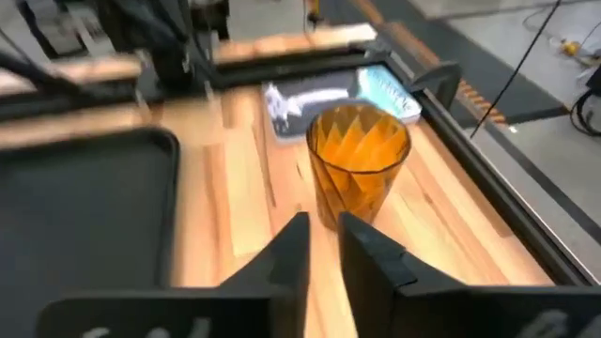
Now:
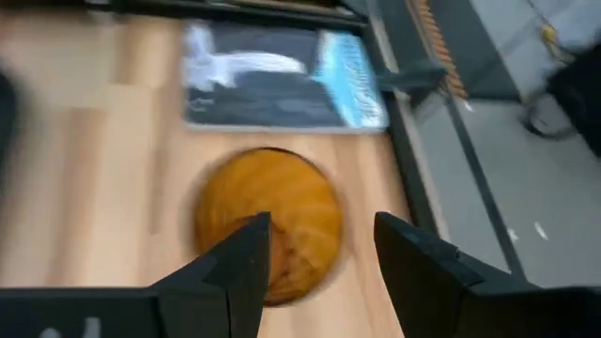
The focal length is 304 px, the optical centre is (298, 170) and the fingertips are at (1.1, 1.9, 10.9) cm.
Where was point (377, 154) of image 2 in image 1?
[429, 141]
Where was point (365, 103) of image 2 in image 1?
[400, 102]
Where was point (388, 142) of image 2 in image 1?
[433, 131]
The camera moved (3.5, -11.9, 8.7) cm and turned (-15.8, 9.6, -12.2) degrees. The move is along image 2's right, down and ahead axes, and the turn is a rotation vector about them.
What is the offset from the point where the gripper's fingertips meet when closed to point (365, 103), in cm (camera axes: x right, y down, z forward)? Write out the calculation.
Same point in image 1: (400, 102)
Lens distortion: small
Without the rotation = (400, 102) rotated by (15.8, -9.6, 12.2) degrees = (374, 32)
Disparity in y = 32 - 103 = -71 px
Pixels from centre = 32 - 170 = -138 px
Depth = (focal length * move down - pixels from centre * move ahead) / disparity = (304 * (-11.9) - (-138) * 8.7) / (-71) = (-3617.6 - (-1200.6)) / (-71) = -2417 / (-71) = 34.0 cm
Right of the camera = (x - centre x) * depth / focal length = (365 - 298) * 34.0 / 304 = 7.5 cm
Down from the camera = (y - centre y) * depth / focal length = (103 - 170) * 34.0 / 304 = -7.5 cm
Offset = (right, down, depth) - fingertips = (7.5, -7.5, 34.0) - (1.1, 1.9, 10.9) = (6.4, -9.4, 23.1) cm
Between the fingers? no
